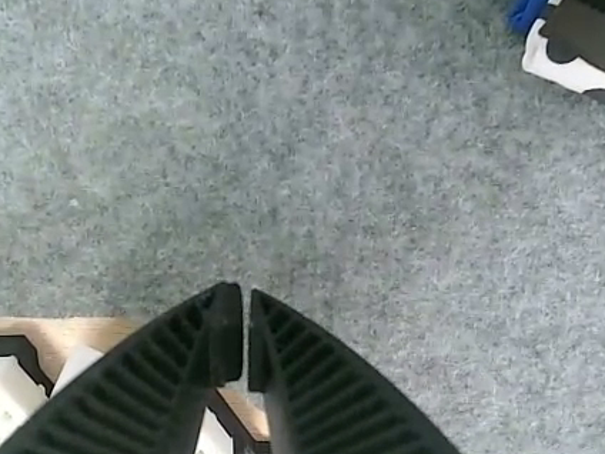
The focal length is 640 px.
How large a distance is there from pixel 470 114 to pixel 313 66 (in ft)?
0.177

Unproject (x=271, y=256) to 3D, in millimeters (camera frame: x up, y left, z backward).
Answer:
(-10, 11, -227)

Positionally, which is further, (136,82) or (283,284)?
(283,284)

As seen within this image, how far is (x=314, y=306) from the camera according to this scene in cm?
23.5

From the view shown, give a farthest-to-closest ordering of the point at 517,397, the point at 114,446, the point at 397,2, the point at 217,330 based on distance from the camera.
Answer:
the point at 517,397 > the point at 397,2 > the point at 217,330 > the point at 114,446

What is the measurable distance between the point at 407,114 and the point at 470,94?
2.1cm

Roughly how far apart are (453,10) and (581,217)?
8.6cm

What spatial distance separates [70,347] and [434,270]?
136mm

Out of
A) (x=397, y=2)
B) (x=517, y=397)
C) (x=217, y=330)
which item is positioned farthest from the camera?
(x=517, y=397)

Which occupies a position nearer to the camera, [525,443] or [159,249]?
[159,249]

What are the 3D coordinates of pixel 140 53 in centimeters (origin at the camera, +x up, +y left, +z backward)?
(5.4, 5.1, -19.8)

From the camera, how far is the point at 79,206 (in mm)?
216

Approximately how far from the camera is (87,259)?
223 millimetres

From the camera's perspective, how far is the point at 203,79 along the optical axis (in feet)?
0.662

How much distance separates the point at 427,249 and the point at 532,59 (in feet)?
0.244

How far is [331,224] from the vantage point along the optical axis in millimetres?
223

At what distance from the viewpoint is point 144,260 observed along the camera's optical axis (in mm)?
224

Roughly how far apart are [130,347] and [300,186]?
0.115m

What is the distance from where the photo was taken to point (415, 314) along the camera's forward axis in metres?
0.238

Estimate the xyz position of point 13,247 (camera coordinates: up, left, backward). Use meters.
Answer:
(-0.007, 0.099, -0.220)

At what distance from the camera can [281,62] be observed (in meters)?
0.201

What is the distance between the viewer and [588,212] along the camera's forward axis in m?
0.226

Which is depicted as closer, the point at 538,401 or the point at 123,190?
the point at 123,190
